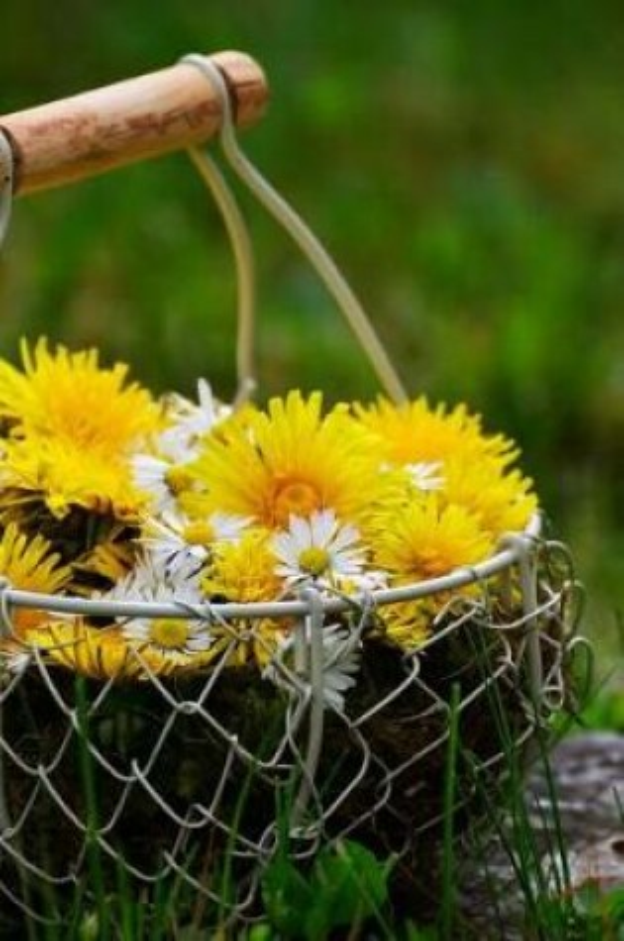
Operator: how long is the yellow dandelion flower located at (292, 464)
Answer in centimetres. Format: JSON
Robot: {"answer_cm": 3.9}
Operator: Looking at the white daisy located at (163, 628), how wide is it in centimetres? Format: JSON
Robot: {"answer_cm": 2.2}
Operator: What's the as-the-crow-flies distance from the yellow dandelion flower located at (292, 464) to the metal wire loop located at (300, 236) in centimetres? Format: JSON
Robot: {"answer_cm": 8.3}
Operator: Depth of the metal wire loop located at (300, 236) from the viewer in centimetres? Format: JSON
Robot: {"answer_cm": 85.4}
